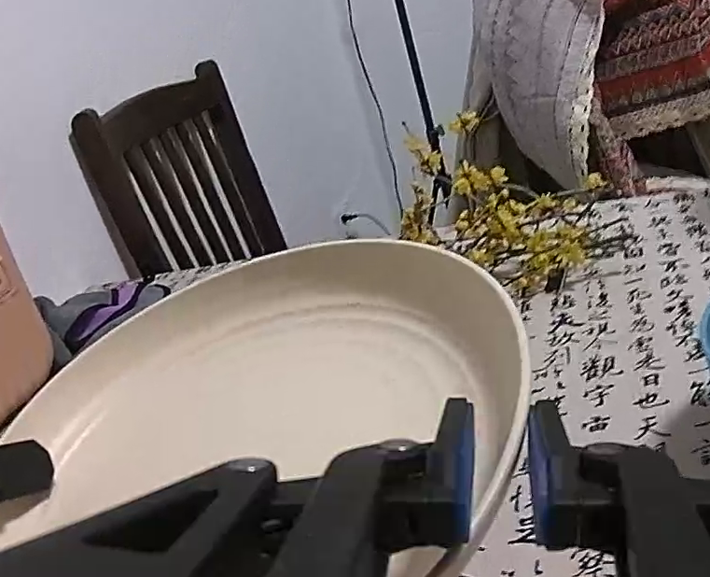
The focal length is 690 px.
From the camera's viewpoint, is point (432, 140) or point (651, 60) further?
point (432, 140)

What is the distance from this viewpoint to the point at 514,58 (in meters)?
1.046

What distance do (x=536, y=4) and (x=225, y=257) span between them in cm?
68.2

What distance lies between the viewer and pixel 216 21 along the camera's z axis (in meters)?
1.344

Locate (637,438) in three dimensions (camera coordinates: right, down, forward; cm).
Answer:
(15.5, 8.6, 35.9)

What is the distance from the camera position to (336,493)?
8.4 centimetres

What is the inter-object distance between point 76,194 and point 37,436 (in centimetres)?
81.4

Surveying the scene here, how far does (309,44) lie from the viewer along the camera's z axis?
1.725m

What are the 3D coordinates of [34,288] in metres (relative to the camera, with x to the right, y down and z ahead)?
(-0.440, 0.005, 0.874)

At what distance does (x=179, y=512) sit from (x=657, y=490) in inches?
2.35

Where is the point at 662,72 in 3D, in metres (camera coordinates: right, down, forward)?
(0.477, -0.343, 0.980)

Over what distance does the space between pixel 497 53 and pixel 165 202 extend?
1.962 feet

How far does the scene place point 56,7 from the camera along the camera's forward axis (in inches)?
36.59

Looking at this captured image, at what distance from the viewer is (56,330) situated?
2.306 ft

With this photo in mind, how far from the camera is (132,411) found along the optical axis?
0.235 meters

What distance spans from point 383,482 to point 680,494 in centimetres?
3.9

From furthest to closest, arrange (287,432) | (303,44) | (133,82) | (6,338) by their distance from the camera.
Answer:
(303,44), (133,82), (6,338), (287,432)

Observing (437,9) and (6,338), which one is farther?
(437,9)

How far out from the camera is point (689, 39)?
0.952 m

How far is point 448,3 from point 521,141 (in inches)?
30.31

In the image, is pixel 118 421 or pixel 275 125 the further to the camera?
pixel 275 125

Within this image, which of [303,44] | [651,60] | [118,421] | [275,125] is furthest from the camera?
[303,44]

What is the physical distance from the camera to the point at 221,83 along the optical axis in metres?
1.264
